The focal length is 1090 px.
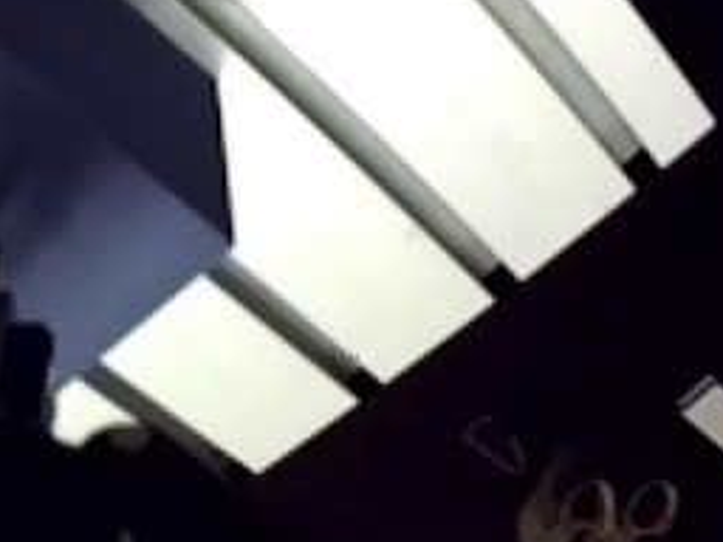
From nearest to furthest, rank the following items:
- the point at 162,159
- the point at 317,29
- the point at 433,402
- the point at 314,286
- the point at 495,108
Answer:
the point at 162,159 < the point at 317,29 < the point at 495,108 < the point at 314,286 < the point at 433,402

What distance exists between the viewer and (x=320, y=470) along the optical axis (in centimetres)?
170.7

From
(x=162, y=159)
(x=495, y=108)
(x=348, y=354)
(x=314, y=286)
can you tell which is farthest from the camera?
(x=348, y=354)

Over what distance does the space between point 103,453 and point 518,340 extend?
150.5 centimetres

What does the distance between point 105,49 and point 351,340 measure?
0.12 meters

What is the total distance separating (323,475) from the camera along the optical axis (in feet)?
5.62

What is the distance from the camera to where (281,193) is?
0.893ft

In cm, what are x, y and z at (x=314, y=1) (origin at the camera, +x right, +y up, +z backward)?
(-1.0, 6.1, -24.3)

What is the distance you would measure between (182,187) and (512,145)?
0.11 m

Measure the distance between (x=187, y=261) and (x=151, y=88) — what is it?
41mm

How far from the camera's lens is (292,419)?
31.7 centimetres

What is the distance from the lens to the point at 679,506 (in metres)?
1.90

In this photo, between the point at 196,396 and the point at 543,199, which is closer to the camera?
the point at 543,199

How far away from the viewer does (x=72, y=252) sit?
190mm

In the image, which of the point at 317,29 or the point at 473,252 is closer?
the point at 317,29

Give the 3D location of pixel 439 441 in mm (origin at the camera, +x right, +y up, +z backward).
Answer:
(127, -269, -1708)

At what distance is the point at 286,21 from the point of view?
24.5 cm

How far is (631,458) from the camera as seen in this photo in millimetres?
1743

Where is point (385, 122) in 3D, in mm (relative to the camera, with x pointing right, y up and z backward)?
(6, 36, -264)

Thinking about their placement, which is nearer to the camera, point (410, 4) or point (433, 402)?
point (410, 4)

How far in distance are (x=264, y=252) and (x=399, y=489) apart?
152.6 cm

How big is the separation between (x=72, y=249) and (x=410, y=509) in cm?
166.0

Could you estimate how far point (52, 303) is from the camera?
0.20 metres
